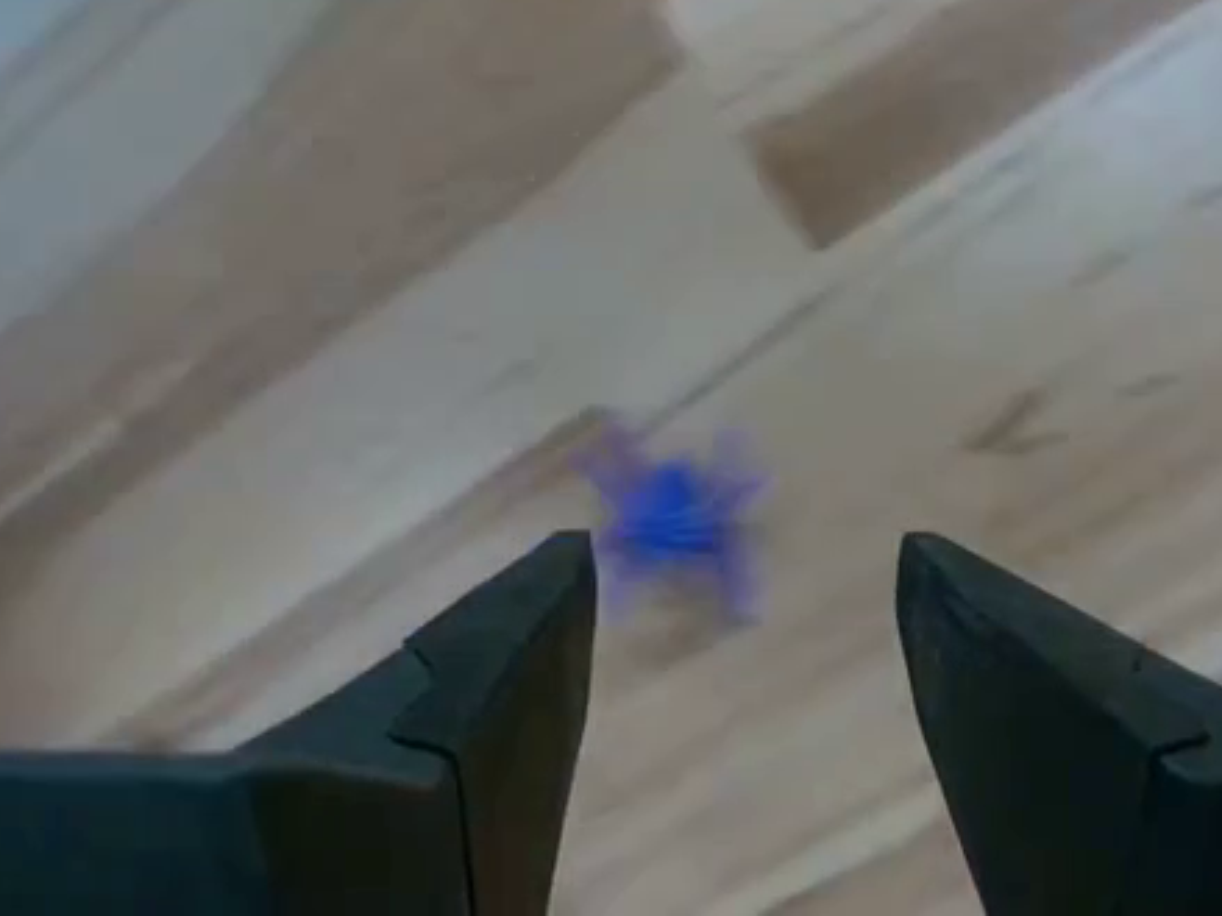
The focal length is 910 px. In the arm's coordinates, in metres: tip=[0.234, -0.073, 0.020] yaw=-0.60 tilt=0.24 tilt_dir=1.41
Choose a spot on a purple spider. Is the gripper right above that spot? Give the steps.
Purple spider: pixel (675, 516)
Spot straight below the gripper: (761, 513)
Error right in the image ≈ -0.014 m
Error up in the image ≈ -0.001 m
Image right, in the arm's axes = (cos(yaw), sin(yaw)) = (cos(-0.60), sin(-0.60)) = (0.825, -0.565)
Image up, in the arm's axes = (-sin(yaw), cos(yaw)) = (0.565, 0.825)
Move = error right × image right + error up × image up = -0.014 × (0.825, -0.565) + (-0.001) × (0.565, 0.825) = (-0.012, 0.007) m
Goal = tip + move = (0.234, -0.073) + (-0.012, 0.007) = (0.222, -0.066) m
Distance to move = √((-0.012)² + 0.007²) = 0.014 m
Lined up (within 0.02 m)? 0.014 < 0.02, so yes
